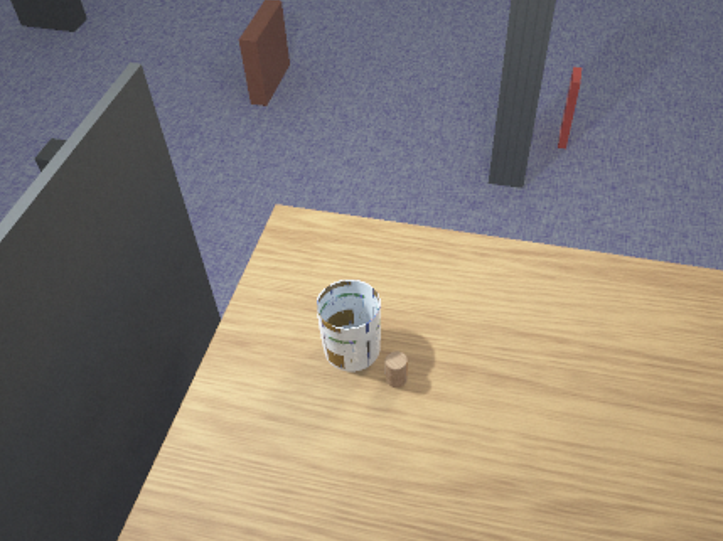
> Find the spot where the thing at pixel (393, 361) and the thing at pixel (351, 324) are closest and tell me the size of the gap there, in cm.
About 2.8 cm
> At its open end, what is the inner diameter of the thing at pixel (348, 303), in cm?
About 9.2 cm
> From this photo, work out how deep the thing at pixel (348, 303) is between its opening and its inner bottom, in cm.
About 10.7 cm
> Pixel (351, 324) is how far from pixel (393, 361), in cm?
About 13.3 cm
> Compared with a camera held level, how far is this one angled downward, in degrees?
About 48°
